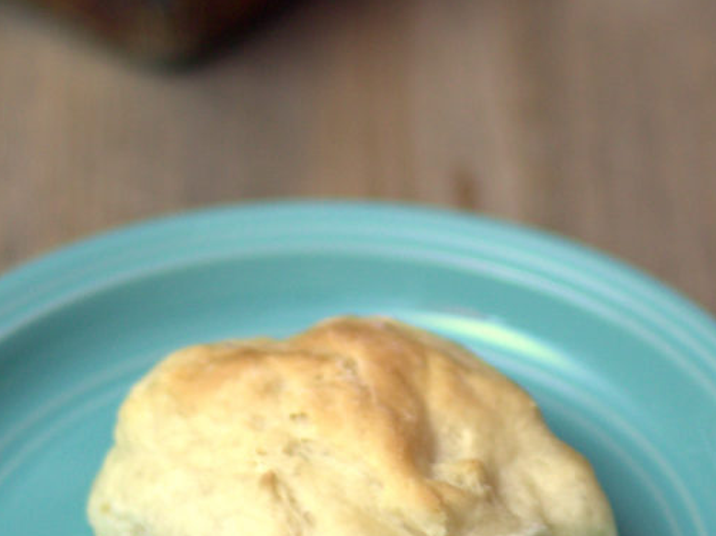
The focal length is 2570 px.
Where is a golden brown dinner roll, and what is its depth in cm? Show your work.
Position in the image: (348, 495)
Edges: (101, 469), (612, 525)
Size in the image = √((612 - 101)² + (525 - 469)²) = 514 px
Real size ≈ 8.5 cm
Depth = focal length × real size / size in the image = 2570 × 8.5 / 514 = 42.5 cm
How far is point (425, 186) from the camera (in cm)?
55.6
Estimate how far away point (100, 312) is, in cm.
48.2
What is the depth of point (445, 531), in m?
0.414
